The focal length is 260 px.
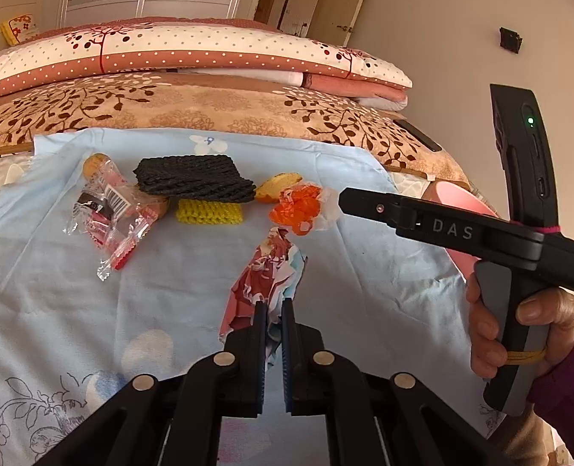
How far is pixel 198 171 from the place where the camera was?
222 mm

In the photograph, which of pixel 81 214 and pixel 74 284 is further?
pixel 81 214

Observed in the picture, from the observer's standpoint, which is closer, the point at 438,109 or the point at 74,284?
the point at 74,284

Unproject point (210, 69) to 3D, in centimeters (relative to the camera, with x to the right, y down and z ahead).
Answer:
(-17.4, -38.9, 51.4)

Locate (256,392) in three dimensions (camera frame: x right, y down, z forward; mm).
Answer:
(-8, 44, 63)

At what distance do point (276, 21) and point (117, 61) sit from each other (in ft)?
10.59

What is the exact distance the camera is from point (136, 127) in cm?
31.9

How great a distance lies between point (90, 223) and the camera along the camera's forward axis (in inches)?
6.33

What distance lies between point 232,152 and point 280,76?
39.6 centimetres

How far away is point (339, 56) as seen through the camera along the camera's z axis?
1.810 ft

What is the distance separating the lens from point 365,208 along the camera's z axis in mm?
168

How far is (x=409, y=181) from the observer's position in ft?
1.94

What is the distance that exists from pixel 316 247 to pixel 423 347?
0.14 m

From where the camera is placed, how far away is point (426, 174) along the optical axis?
0.56 metres

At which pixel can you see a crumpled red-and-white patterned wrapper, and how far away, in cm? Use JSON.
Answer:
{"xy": [268, 275], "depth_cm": 13.4}

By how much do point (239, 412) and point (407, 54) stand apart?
2242mm

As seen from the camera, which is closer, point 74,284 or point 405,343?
point 74,284

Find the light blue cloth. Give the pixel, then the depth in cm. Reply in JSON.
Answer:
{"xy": [59, 300], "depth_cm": 12.5}

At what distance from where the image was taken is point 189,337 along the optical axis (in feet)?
0.48
